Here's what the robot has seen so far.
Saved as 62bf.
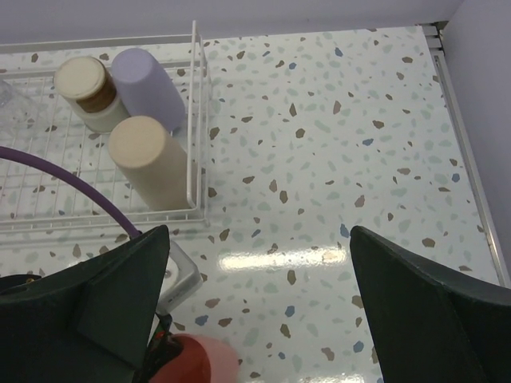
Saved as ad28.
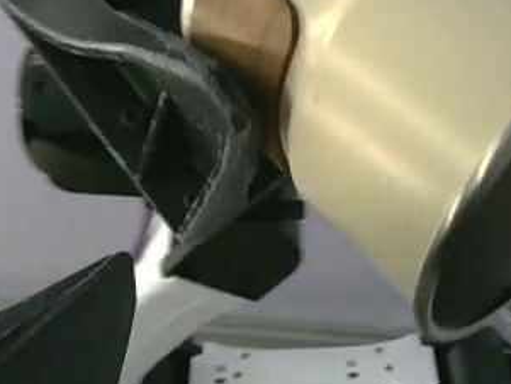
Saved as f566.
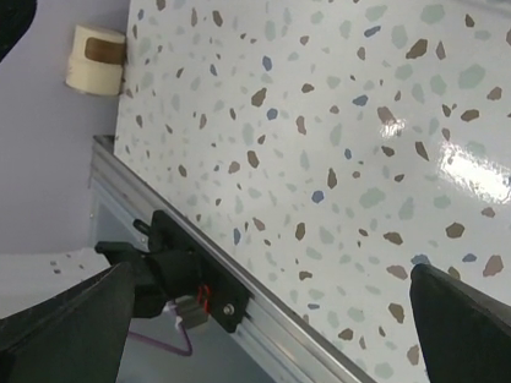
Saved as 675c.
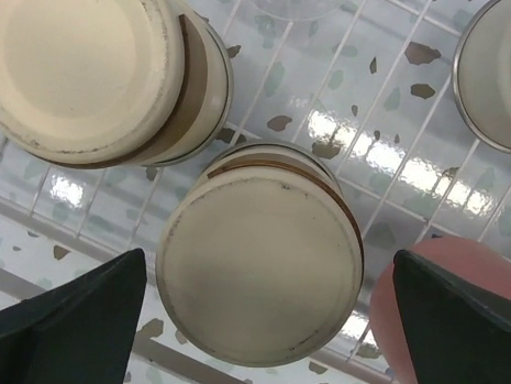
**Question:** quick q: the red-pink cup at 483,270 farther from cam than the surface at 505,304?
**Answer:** Yes

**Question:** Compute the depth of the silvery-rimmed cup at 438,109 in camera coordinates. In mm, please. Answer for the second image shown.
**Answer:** Judging by eye, the silvery-rimmed cup at 438,109 is 90 mm from the camera.

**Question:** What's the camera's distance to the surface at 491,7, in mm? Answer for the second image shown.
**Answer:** The surface at 491,7 is at a depth of 92 mm.

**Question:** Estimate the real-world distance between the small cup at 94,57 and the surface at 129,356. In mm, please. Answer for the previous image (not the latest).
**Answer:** Between the small cup at 94,57 and the surface at 129,356, the distance is 494 mm.

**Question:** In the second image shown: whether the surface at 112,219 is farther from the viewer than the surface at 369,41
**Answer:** Yes

